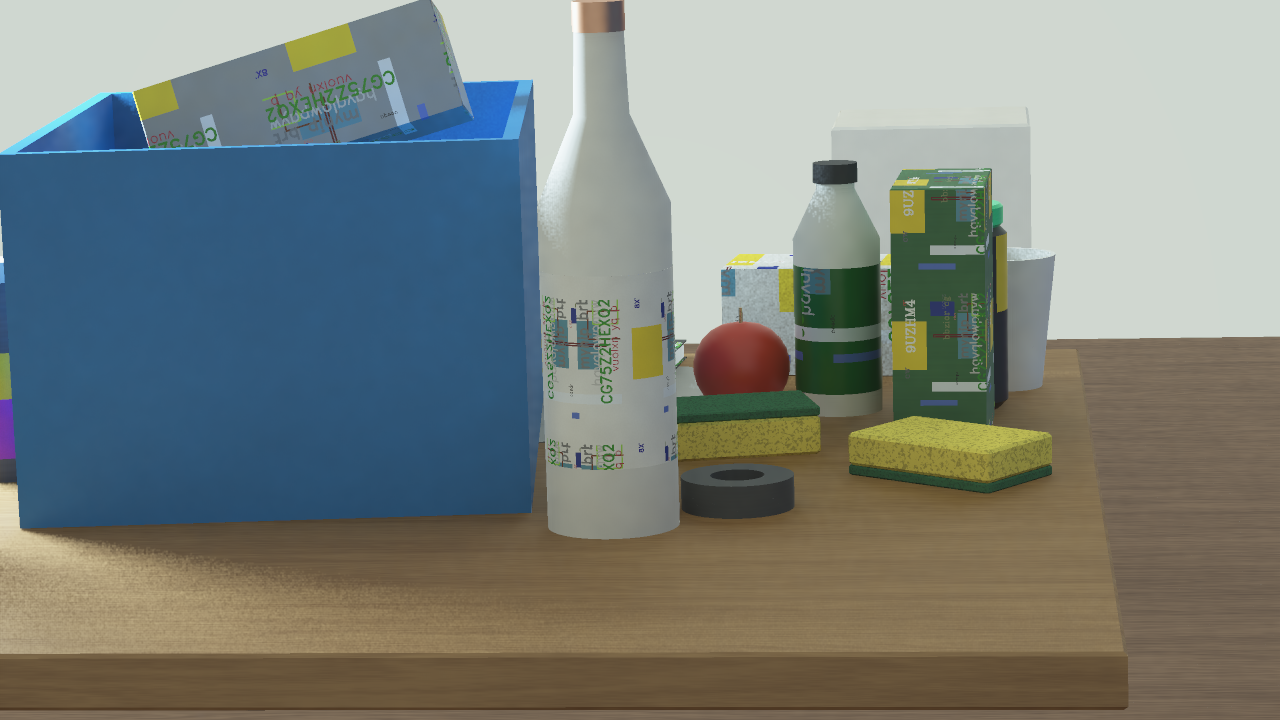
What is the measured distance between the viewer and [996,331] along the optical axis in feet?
7.31

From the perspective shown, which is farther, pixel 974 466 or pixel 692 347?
pixel 692 347

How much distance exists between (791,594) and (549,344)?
0.23 m

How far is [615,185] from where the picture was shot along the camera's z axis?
1863 mm

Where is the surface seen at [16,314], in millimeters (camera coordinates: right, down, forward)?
(-361, -26, 1939)

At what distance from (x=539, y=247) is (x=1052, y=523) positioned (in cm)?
33.0

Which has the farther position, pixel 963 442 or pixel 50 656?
pixel 963 442

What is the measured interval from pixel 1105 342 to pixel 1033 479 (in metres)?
4.71

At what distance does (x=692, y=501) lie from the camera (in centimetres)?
194.6

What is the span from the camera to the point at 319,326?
6.373 feet

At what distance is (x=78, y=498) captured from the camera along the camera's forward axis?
1958mm

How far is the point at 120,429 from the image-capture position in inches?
76.83

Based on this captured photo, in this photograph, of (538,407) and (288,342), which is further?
(538,407)

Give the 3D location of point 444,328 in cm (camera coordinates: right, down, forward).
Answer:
(-11.4, -1.8, 194.3)

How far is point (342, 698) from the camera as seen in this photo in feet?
5.44

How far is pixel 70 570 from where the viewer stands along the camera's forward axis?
185.3 cm

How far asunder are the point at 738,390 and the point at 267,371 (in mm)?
402

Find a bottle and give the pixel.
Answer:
(607, 307)
